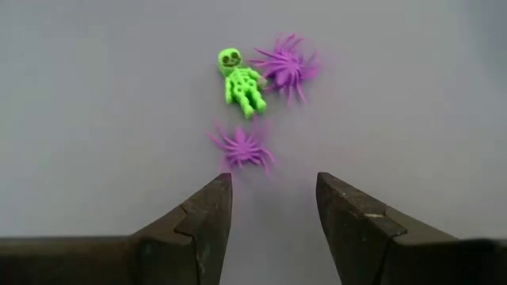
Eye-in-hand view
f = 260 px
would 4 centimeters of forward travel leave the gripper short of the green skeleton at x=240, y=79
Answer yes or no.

No

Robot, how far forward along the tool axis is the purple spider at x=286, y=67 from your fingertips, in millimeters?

35

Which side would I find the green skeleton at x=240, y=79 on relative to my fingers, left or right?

left

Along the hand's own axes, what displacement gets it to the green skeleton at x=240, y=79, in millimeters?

left 17, up 41, forward 29

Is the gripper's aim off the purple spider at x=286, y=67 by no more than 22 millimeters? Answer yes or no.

No

